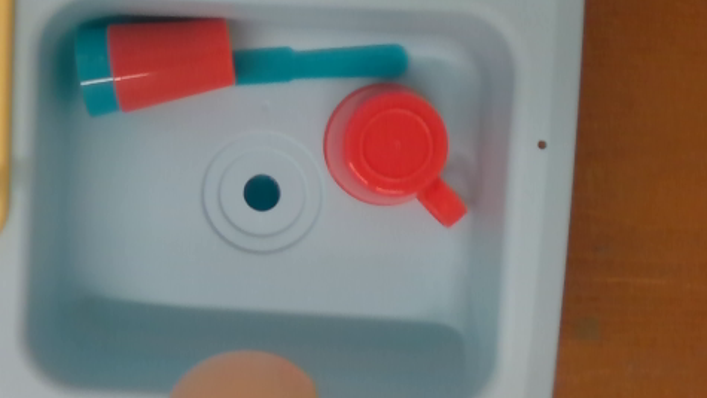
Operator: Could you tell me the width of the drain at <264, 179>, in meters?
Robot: 0.057 m.
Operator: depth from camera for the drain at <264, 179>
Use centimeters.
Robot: 44.4 cm.
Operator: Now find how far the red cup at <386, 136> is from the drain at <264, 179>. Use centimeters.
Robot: 7.3 cm.
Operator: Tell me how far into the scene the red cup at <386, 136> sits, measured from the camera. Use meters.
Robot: 0.396 m.
